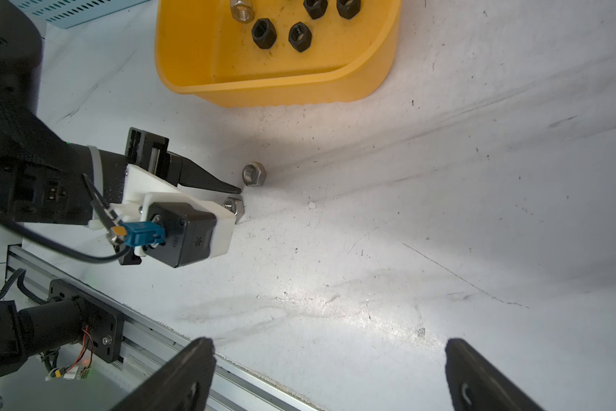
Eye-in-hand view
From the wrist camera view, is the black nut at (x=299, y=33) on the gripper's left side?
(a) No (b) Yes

b

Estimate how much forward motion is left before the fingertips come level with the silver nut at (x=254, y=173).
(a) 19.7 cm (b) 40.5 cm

a

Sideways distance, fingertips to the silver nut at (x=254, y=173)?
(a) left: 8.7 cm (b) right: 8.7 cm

a

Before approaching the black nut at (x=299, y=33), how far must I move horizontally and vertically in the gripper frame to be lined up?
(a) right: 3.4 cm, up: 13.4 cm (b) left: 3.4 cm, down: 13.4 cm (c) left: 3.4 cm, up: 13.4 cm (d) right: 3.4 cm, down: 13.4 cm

c

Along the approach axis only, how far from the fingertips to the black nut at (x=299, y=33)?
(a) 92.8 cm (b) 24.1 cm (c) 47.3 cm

b

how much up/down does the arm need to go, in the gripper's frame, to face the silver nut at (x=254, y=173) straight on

Up: 0.6 cm.

